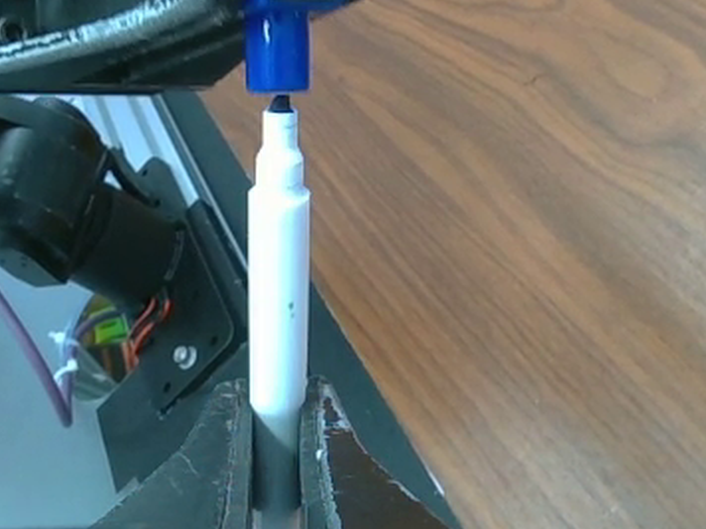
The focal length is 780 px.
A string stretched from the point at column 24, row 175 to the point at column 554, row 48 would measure 26.3 centimetres.
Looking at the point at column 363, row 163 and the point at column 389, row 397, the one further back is the point at column 363, row 163.
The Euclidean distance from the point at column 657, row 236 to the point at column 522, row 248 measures 5.6 centimetres.
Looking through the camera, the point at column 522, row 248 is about 34.3 centimetres away.
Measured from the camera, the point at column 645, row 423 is 27.8 centimetres away.
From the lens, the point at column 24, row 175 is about 37.8 centimetres away.
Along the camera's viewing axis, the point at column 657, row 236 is 30.7 centimetres out.
